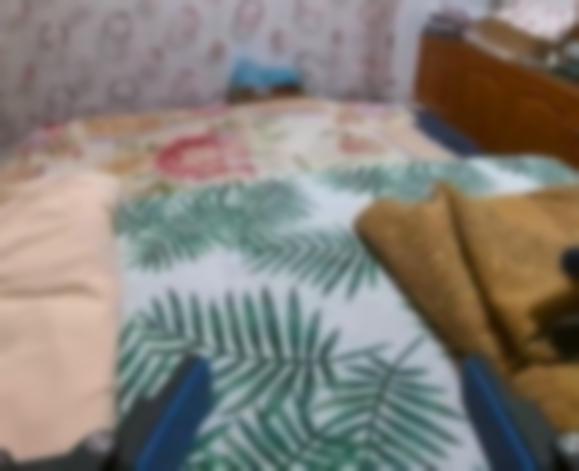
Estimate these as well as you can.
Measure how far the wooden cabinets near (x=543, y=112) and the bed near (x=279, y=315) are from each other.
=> 1.55 m
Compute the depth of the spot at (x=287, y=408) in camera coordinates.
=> 0.18 m
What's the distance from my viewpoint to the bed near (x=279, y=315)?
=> 0.23 m
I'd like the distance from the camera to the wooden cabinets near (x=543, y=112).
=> 1.31 m
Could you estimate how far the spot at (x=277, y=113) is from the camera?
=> 1.29 m
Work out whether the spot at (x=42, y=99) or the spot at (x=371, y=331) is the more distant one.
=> The spot at (x=42, y=99)
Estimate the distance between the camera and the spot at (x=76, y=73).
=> 1.65 m
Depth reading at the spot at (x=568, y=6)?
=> 1.38 m
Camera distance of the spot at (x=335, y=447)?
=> 0.17 m
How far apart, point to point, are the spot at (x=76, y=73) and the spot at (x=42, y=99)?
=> 0.22 m
